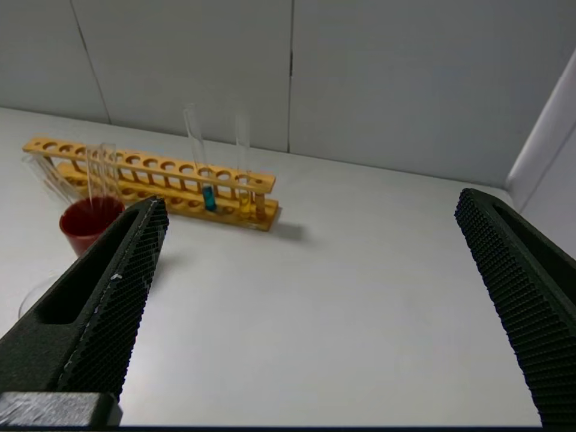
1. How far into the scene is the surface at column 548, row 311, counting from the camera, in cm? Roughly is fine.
8
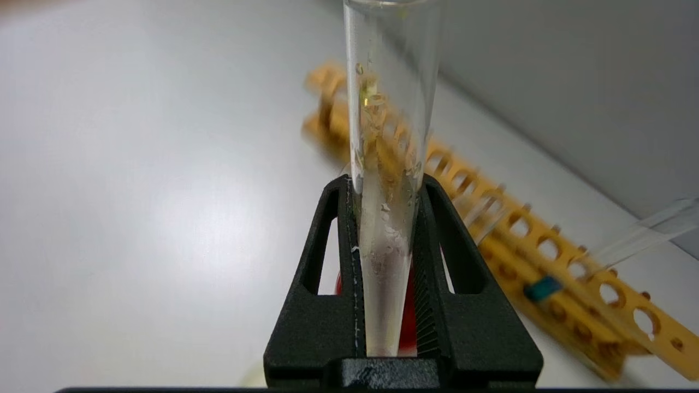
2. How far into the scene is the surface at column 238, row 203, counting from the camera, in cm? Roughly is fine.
37
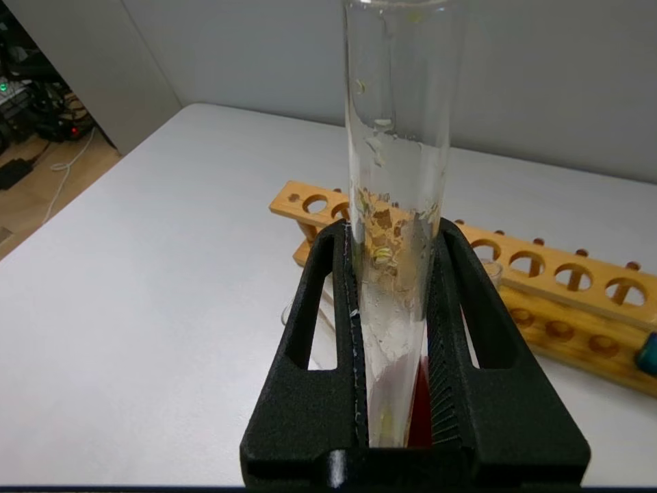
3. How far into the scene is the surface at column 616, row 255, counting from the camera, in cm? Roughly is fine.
37
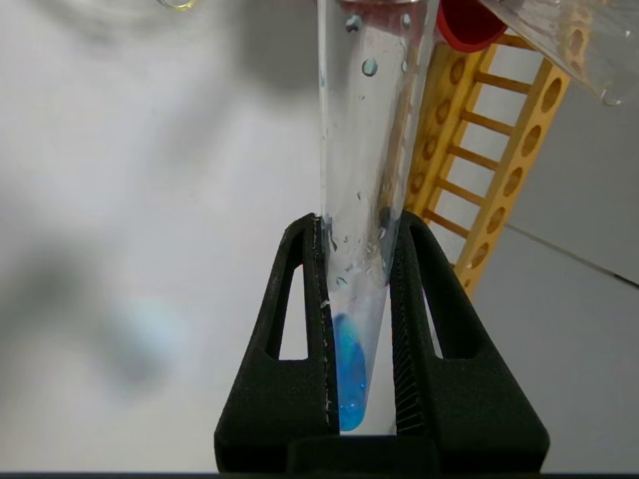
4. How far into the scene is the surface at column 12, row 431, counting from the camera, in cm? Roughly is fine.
22
